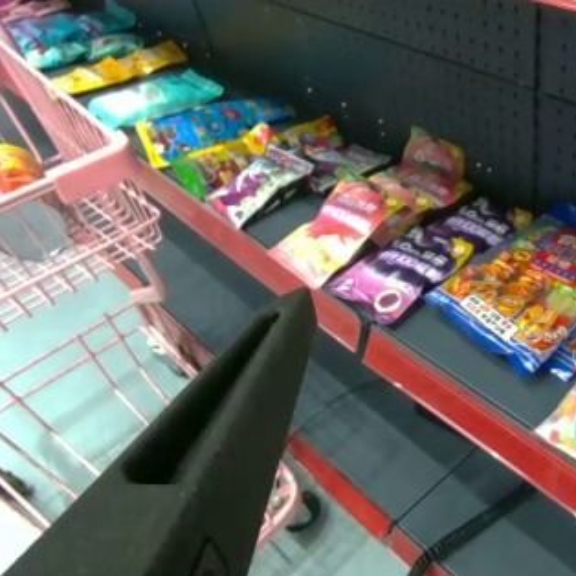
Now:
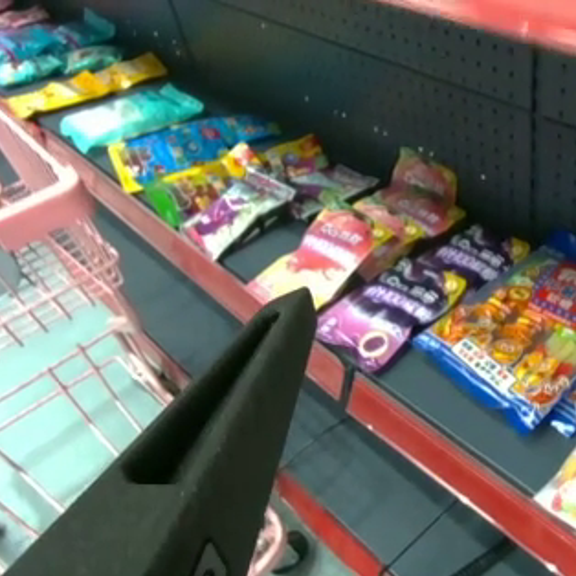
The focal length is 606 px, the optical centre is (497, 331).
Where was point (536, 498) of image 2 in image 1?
[536, 431]
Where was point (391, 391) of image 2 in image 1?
[405, 342]
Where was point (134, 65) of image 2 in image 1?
[155, 52]
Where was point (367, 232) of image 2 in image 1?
[381, 201]
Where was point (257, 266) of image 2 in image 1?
[279, 234]
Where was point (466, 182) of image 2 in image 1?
[473, 157]
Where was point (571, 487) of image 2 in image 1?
[567, 421]
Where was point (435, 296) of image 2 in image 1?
[444, 259]
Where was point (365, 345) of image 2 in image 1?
[381, 302]
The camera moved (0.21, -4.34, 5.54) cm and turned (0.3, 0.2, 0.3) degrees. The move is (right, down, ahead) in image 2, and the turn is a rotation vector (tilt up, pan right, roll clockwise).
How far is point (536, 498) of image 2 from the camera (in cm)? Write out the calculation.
In image 1: (536, 431)
Lens distortion: small
With the camera's turn undone = (536, 431) rotated by (-0.3, -0.2, -0.3) degrees = (534, 434)
Disparity in y = 434 - 498 = -64 px
Pixels from centre = 434 - 331 = 103 px
Depth = (focal length × move down - pixels from centre × move ahead) / disparity = (606 × (-4.34) - 103 × 5.54) / (-64) = (-2630.04 - 570.62) / (-64) = -3200.66 / (-64) = 50.0 cm
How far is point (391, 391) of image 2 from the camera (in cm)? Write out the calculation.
In image 1: (405, 342)
Lens distortion: small
With the camera's turn undone = (405, 342) rotated by (-0.3, -0.2, -0.3) degrees = (403, 346)
Disparity in y = 346 - 391 = -45 px
Pixels from centre = 346 - 331 = 15 px
Depth = (focal length × move down - pixels from centre × move ahead) / disparity = (606 × (-4.34) - 15 × 5.54) / (-45) = (-2630.04 - 83.1) / (-45) = -2713.14 / (-45) = 60.3 cm
